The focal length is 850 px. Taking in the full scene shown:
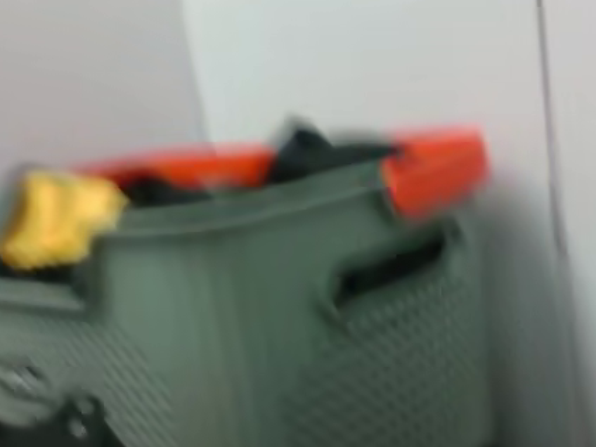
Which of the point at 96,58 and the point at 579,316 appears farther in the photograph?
the point at 96,58

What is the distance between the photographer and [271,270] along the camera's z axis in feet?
1.303

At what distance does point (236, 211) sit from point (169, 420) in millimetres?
117

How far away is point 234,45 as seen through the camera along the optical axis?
0.777m

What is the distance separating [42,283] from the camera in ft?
1.521

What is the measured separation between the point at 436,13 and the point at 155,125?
1.053 ft

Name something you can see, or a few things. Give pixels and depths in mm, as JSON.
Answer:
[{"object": "storage box", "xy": [304, 340], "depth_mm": 417}]

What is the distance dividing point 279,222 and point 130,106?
0.440 meters

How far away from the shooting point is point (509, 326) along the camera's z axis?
1.987 feet

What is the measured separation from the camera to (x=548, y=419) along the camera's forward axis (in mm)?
600

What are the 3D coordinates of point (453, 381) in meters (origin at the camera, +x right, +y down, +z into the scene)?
(0.094, 0.096, 0.517)

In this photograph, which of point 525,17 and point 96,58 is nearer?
point 525,17

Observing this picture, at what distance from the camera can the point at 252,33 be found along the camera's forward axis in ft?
2.471

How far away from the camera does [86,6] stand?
0.764m

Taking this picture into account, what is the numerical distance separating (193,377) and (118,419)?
65 millimetres

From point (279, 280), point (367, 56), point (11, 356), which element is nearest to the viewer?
point (279, 280)

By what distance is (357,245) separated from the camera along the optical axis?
0.435 metres

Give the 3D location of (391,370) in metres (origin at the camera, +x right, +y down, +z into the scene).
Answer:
(0.052, 0.081, 0.468)
